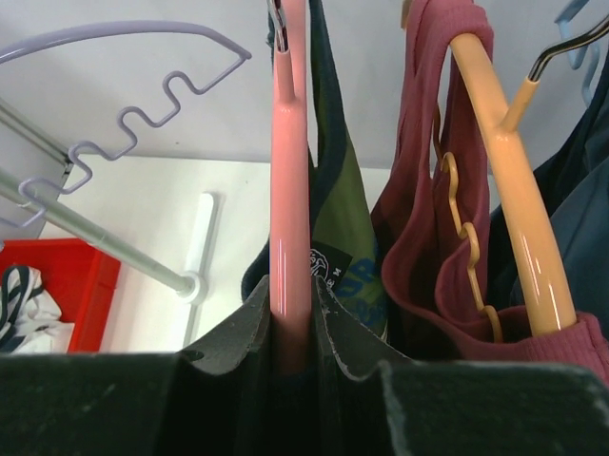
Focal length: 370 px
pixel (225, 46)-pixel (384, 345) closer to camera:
pixel (384, 345)
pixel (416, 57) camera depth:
7.6 inches
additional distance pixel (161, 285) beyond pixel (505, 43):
9.9 inches
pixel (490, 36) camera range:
5.9 inches
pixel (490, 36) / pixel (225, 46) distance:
17.1 inches
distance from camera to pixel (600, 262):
7.9 inches
